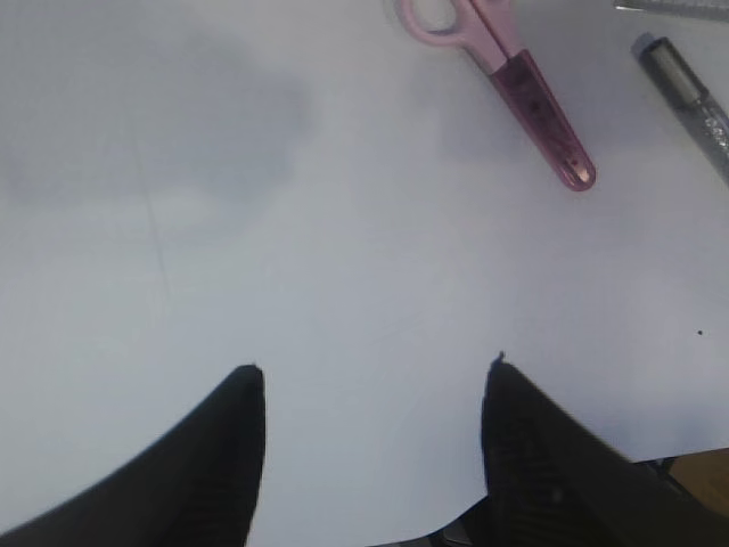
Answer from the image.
### Tell me how far into the scene the spot at (396, 481) sits, measured from the camera.
[1] 44.0 cm [2] 27.8 cm
2

### Tell me how far into the scene the spot at (477, 89) sits, measured from the camera.
[1] 14.7 cm [2] 24.4 cm [3] 5.4 cm [4] 8.9 cm
2

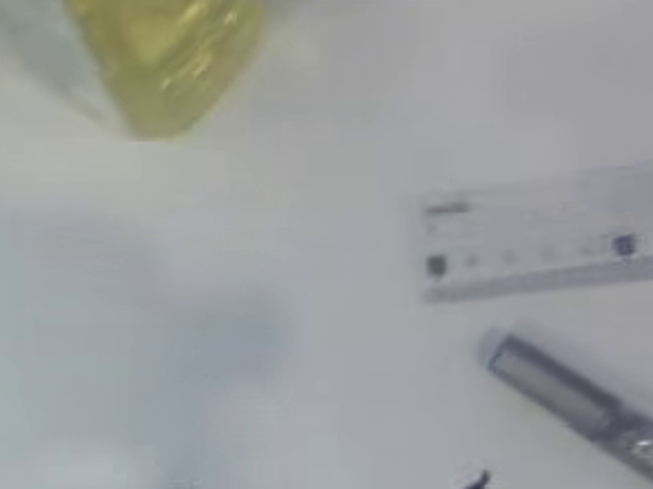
### Tell me how far into the scene the spot at (96, 315) sits, measured from the camera.
[1] 57.2 cm [2] 114.4 cm [3] 28.6 cm
3

### Tell me how far into the scene the spot at (167, 317) sits, measured from the camera.
[1] 13.1 cm [2] 63.0 cm [3] 138.4 cm [4] 28.7 cm
4

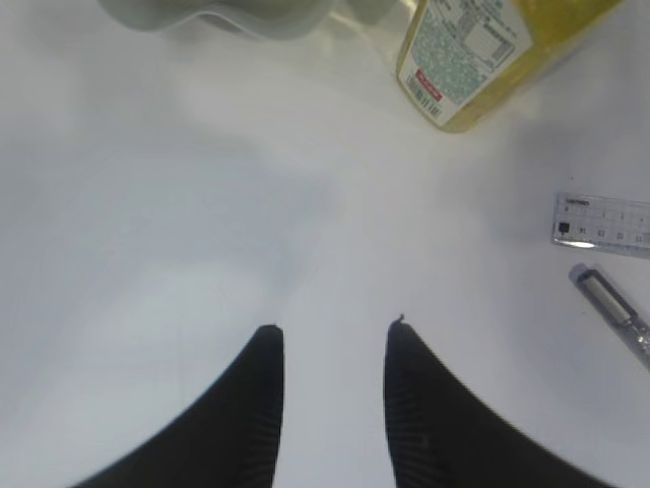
### Tell me how far into the scene the spot at (437, 445) sits, measured from the camera.
[1] 64.3 cm [2] 31.2 cm [3] 7.3 cm [4] 15.1 cm
3

### Tell me how far into the scene the spot at (99, 159) sits, measured from the camera.
[1] 14.5 cm [2] 27.8 cm
2

